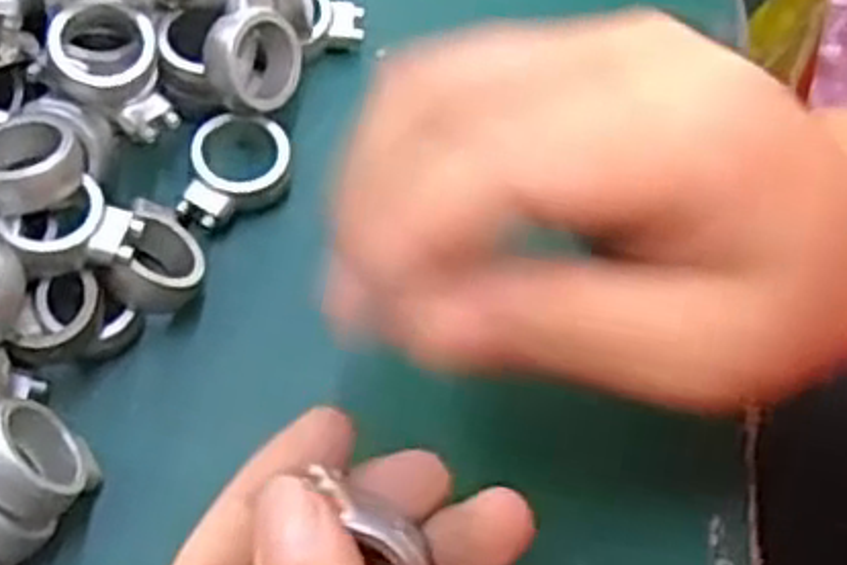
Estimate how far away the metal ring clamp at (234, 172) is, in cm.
31.3
